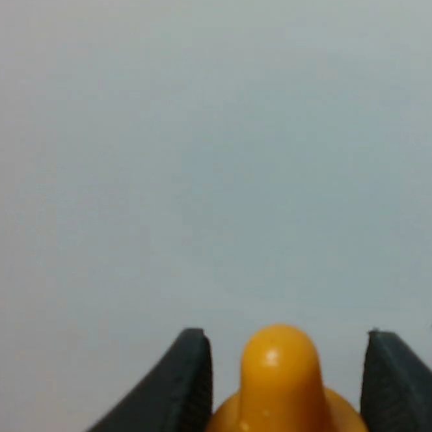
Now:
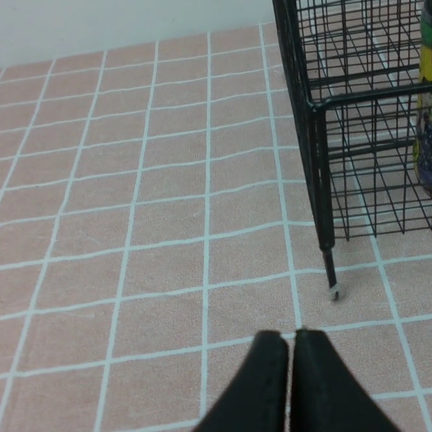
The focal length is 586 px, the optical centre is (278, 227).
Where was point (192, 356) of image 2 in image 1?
out of view
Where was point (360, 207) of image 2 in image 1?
out of view
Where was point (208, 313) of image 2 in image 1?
out of view
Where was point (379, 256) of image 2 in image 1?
out of view
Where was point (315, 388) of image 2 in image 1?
on the gripper
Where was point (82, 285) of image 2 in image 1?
out of view
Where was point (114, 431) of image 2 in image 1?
out of view
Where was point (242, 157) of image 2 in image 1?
out of view
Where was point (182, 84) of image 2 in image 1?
out of view
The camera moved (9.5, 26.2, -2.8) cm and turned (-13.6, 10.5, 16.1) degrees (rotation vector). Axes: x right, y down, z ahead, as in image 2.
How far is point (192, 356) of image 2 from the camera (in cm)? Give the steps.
In image 1: out of view, so can't triangulate
Estimated depth ≈ 31.6 cm
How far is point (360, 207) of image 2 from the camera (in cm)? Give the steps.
In image 1: out of view, so can't triangulate
Estimated depth ≈ 37.8 cm
